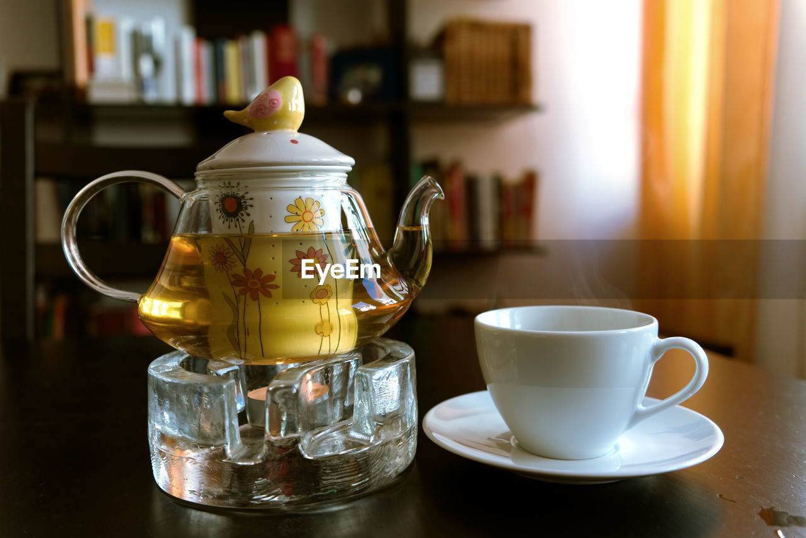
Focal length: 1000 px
how long the teapot lid is?
My estimate is 3.0 inches.
how long the white saucer is?
My estimate is 5.8 inches.
how long the white coffee cup is?
My estimate is 4.3 inches.
